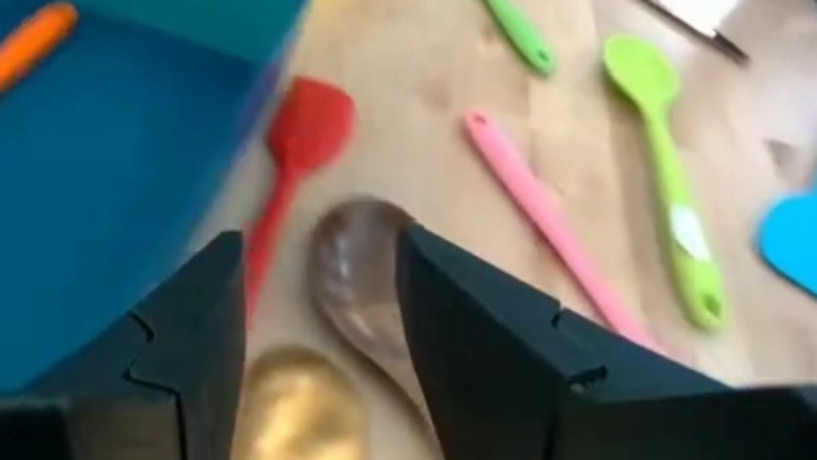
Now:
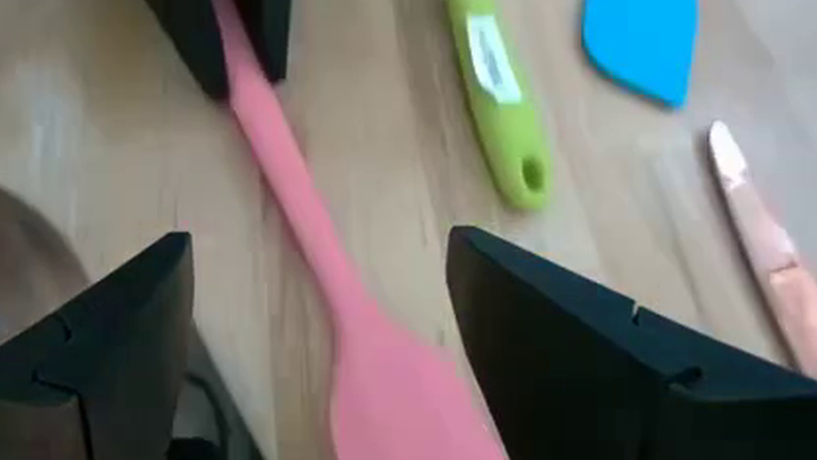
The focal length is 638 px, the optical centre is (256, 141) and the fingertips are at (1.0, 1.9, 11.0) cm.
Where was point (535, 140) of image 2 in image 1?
[715, 286]
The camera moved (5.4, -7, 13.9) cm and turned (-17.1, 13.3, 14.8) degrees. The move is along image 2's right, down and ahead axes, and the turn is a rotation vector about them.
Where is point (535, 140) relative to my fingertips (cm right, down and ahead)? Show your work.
In image 1: (715, 286)
Lens distortion: small
With the camera's turn undone = (715, 286) rotated by (17.1, -13.3, -14.8) degrees = (516, -1)
Parallax in y = -1 − 140 = -141 px
Pixels from centre = -1 − 141 = -142 px
Depth = (focal length × move down − pixels from centre × move ahead) ÷ parallax = (638 × (-7) − (-142) × 13.9) ÷ (-141) = (-4466 − (-1973.8)) ÷ (-141) = -2492.2 ÷ (-141) = 17.7 cm
Right of the camera = (x − centre x) × depth ÷ focal length = (535 − 256) × 17.7 ÷ 638 = 7.7 cm
Down from the camera = (y − centre y) × depth ÷ focal length = (140 − 141) × 17.7 ÷ 638 = 0.0 cm
Offset = (right, down, depth) − fingertips = (7.7, 0.0, 17.7) − (1.0, 1.9, 11.0) = (6.7, -1.9, 6.7) cm
Between the fingers? no
